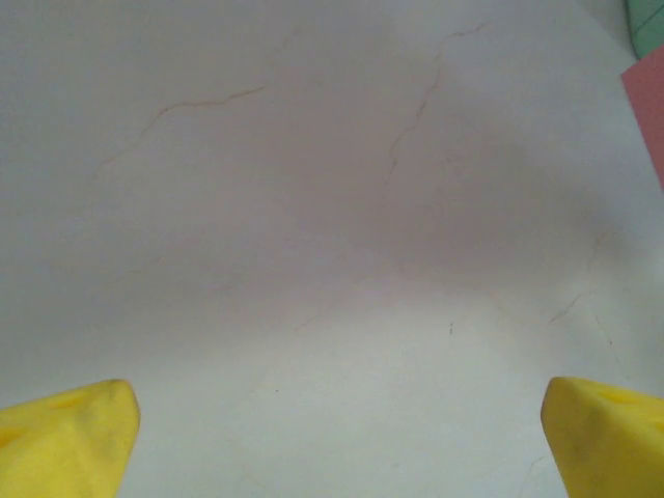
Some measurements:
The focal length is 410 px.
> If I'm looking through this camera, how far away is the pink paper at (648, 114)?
8.7in
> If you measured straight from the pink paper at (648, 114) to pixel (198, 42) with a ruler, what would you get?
11.4in
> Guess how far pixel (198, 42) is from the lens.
11.6in
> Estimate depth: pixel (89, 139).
9.7in
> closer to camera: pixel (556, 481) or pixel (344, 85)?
pixel (556, 481)
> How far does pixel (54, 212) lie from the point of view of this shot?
8.9in
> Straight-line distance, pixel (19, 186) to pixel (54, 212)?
1.0in
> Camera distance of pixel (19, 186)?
9.0in
